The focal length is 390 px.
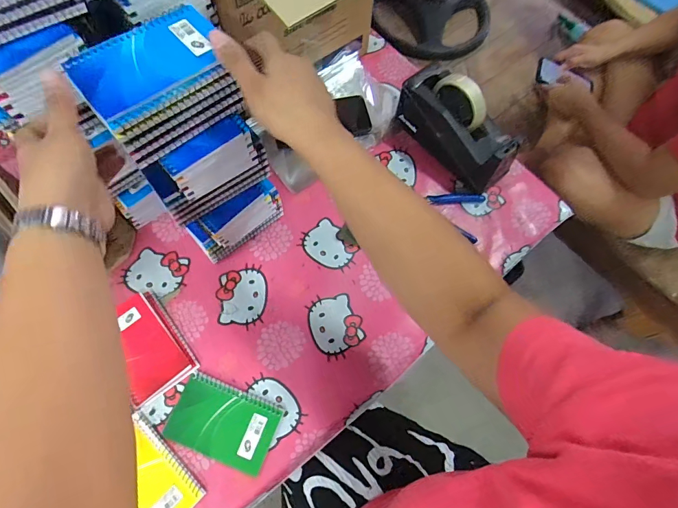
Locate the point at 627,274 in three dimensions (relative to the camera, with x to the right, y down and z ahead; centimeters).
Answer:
(74.9, 5.4, 100.6)

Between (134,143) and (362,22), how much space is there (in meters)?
0.49

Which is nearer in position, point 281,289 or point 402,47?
point 281,289

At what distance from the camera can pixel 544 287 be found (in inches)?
61.93

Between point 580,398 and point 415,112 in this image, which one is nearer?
point 580,398

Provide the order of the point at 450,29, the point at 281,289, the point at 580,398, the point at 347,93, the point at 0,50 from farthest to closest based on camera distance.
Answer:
the point at 450,29 > the point at 347,93 > the point at 281,289 > the point at 0,50 > the point at 580,398

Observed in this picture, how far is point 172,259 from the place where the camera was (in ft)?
1.88

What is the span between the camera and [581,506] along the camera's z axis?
0.20m

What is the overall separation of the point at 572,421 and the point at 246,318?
415 mm

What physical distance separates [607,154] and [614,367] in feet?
2.57

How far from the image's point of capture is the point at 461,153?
1.943ft

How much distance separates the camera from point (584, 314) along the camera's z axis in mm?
1475

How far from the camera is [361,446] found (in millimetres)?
529

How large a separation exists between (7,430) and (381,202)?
294mm

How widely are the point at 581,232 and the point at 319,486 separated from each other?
2.939ft

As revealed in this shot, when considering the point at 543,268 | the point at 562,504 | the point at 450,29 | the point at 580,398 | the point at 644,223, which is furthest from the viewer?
the point at 543,268

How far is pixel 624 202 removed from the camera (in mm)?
824

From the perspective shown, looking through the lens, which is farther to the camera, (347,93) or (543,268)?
(543,268)

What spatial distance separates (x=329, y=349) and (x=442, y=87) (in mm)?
424

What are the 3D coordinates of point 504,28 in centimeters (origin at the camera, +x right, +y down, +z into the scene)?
(53.3, -72.7, 124.6)

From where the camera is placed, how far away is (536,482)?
0.23 m

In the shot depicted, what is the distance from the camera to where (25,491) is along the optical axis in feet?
0.63

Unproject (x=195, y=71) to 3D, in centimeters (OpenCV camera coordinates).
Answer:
(-12.8, -16.2, 34.3)
